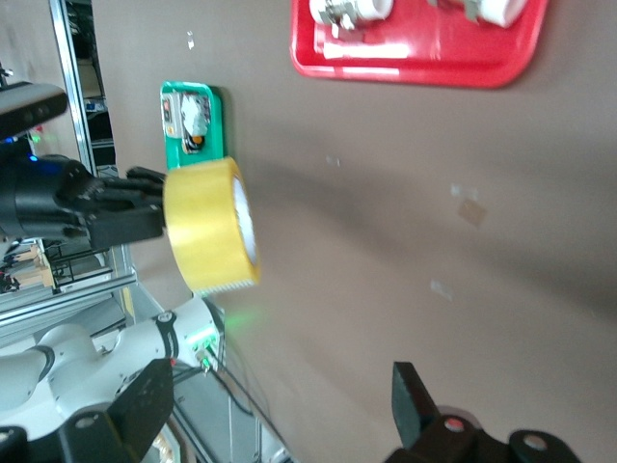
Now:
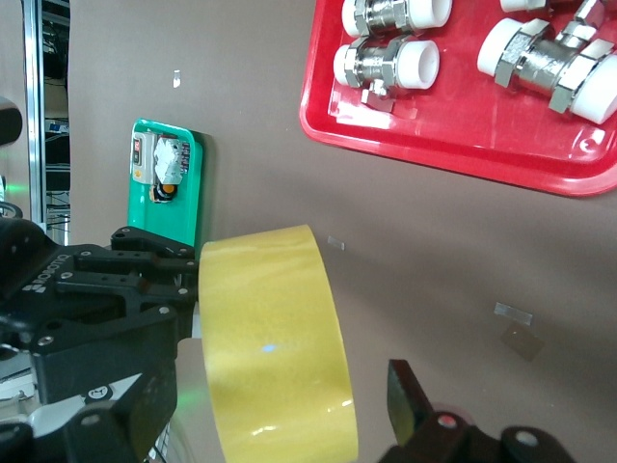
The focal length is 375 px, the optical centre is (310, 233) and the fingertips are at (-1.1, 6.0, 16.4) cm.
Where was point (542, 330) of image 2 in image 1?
[485, 200]
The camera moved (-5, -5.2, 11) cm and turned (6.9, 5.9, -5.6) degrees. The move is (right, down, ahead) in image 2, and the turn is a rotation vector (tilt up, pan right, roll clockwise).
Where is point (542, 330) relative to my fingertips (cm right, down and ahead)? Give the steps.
In image 1: (485, 200)
Lens distortion: small
With the camera's turn undone = (485, 200) rotated by (-6.9, -5.9, 5.6) degrees = (440, 260)
Parallax in x = 440 - 542 = -102 px
Pixels from centre = 440 - 310 = 130 px
Depth = (focal length × move right - pixels from centre × move ahead) / parallax = (375 × (-5) - 130 × 11) / (-102) = (-1875 - 1430) / (-102) = -3305 / (-102) = 32.4 cm
Right of the camera ≈ 20.2 cm
Down from the camera ≈ 8.6 cm
Offset = (right, down, depth) - fingertips = (20.2, 8.6, 32.4) - (-1.1, 6.0, 16.4) = (21.3, 2.6, 16.0) cm
Between the fingers? no
